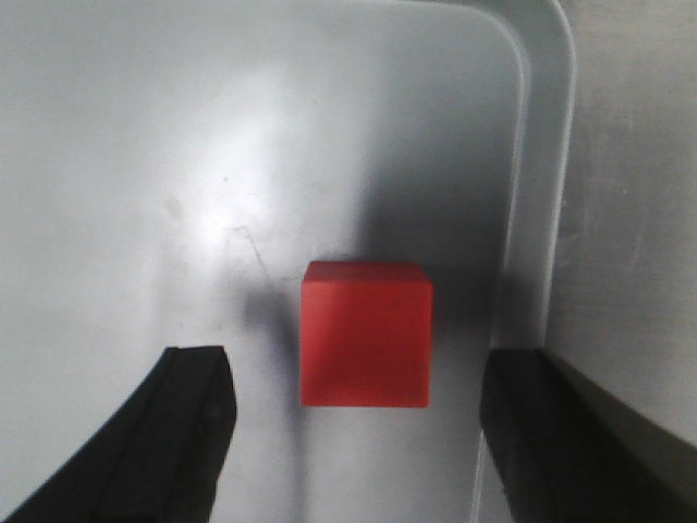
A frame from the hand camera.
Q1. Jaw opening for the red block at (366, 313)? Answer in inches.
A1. 1.3 inches

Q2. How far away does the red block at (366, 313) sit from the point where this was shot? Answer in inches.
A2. 5.4 inches

